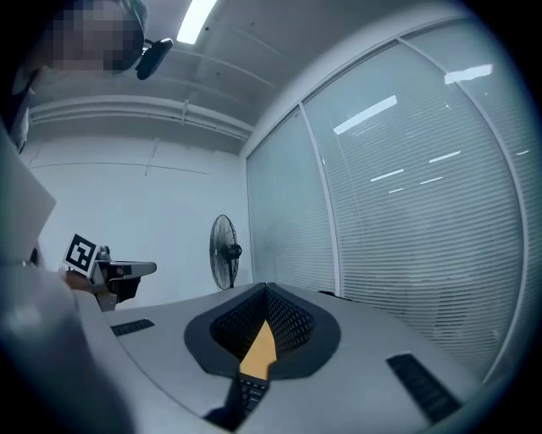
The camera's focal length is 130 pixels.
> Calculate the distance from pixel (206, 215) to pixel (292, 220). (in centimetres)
roughly 100.7 cm
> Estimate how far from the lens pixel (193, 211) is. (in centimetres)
roughly 133.2 cm
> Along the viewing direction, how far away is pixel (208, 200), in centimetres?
roughly 145.6 cm
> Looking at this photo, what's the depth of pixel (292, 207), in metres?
roughly 1.052 m
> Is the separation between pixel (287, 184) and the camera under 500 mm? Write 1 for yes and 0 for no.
0
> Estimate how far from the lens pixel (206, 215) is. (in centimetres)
roughly 140.4 cm
